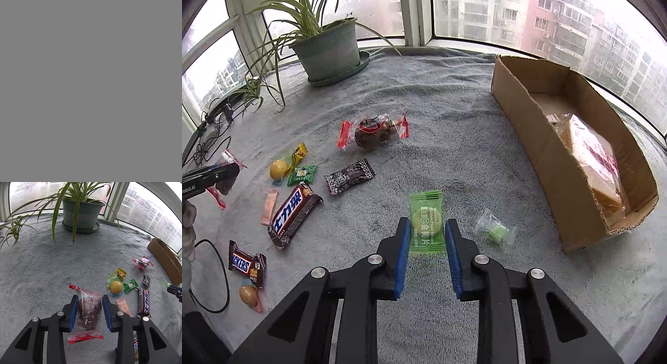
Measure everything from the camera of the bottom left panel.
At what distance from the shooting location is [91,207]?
195 mm

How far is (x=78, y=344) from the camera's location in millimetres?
104

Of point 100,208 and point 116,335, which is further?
point 100,208

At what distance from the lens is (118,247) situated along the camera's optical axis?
0.267 m

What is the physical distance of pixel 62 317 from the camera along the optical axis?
0.068 m

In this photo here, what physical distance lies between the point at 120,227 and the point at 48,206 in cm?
41.1

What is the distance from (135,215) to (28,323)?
59.9 centimetres

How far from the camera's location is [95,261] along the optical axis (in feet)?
0.691

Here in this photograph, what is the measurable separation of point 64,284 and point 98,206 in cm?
23.5

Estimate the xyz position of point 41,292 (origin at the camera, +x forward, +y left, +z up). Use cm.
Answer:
(14.0, 9.3, -3.7)

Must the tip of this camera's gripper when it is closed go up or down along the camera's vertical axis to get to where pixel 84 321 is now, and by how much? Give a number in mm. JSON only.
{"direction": "down", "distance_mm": 26}

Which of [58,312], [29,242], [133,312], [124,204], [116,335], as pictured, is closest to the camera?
[58,312]

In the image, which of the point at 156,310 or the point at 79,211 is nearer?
the point at 156,310

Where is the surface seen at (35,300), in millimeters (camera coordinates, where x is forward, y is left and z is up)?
(128, 103, -51)

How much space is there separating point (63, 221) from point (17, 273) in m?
0.230

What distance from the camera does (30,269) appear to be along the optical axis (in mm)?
159

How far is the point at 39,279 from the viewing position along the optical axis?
154 millimetres

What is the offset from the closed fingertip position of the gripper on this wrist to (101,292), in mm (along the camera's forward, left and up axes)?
(39, -21, -2)

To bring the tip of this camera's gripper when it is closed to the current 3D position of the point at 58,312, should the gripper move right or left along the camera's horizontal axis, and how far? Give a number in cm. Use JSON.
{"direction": "left", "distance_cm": 3.1}

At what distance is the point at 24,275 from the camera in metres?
0.147

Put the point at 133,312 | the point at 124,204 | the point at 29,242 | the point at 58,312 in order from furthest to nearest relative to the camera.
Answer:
the point at 124,204
the point at 29,242
the point at 133,312
the point at 58,312

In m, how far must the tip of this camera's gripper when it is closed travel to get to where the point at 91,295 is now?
0.027

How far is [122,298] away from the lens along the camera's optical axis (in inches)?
6.53

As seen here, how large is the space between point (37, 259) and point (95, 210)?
21.3cm

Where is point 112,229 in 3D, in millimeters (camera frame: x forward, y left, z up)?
(347, -96, 195)

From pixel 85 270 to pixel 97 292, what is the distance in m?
0.056
